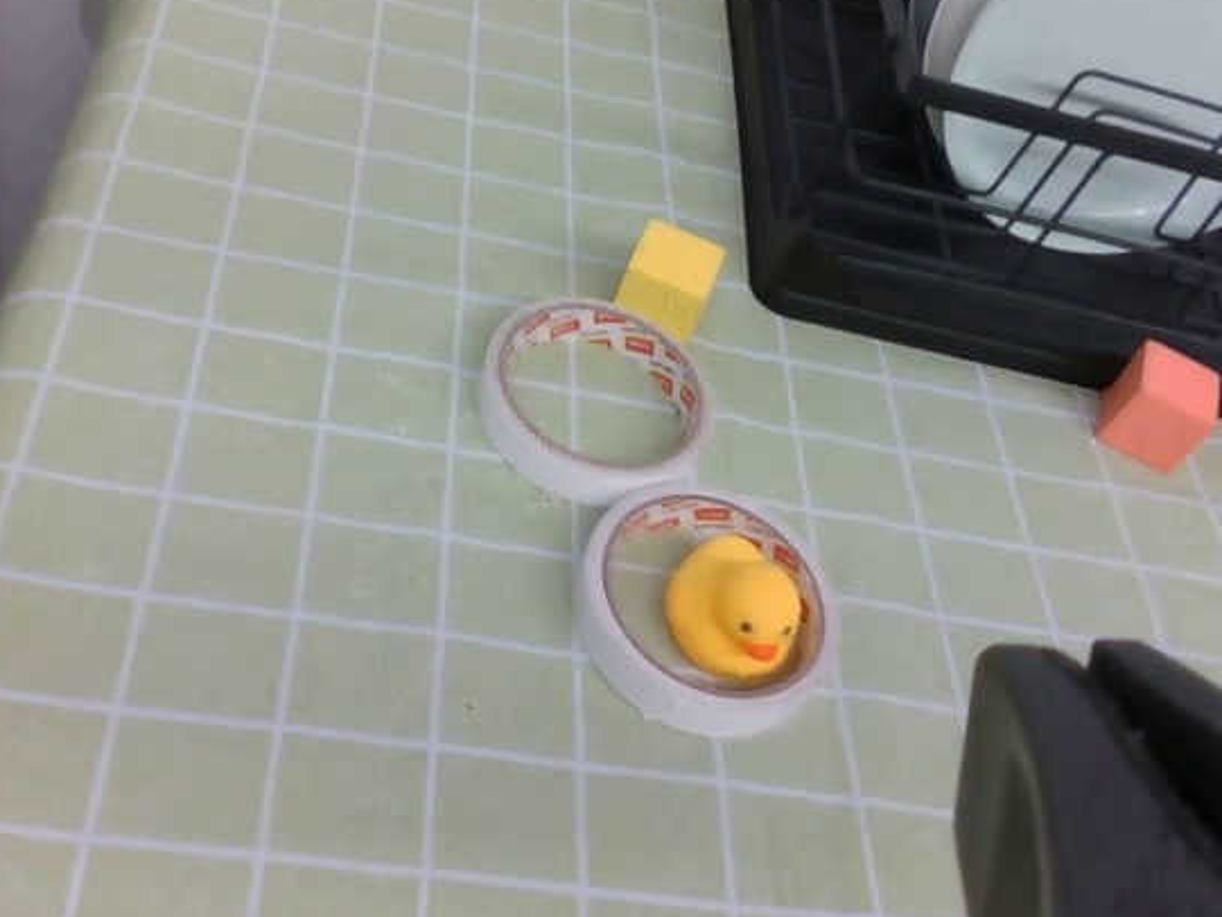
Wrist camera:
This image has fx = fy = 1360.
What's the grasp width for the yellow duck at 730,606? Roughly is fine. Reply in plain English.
I'd put it at 0.05 metres.
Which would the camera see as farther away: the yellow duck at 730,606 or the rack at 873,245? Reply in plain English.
The rack is further.
